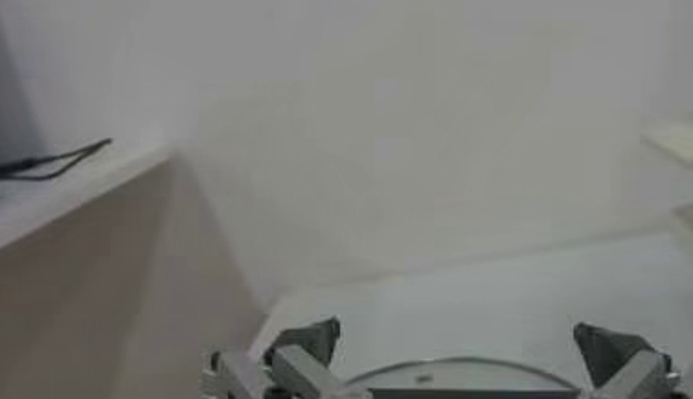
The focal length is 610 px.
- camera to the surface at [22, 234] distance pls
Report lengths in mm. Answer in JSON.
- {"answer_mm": 501}
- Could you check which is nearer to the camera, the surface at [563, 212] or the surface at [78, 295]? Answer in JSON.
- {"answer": "surface at [563, 212]"}
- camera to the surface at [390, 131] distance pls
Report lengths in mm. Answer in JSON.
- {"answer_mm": 670}
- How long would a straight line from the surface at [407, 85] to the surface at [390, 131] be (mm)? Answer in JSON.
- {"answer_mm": 54}
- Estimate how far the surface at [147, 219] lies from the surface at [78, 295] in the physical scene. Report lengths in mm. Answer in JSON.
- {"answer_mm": 143}
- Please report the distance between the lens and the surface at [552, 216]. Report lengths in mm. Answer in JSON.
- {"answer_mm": 663}
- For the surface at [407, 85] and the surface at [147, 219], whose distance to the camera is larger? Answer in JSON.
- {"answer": "surface at [147, 219]"}
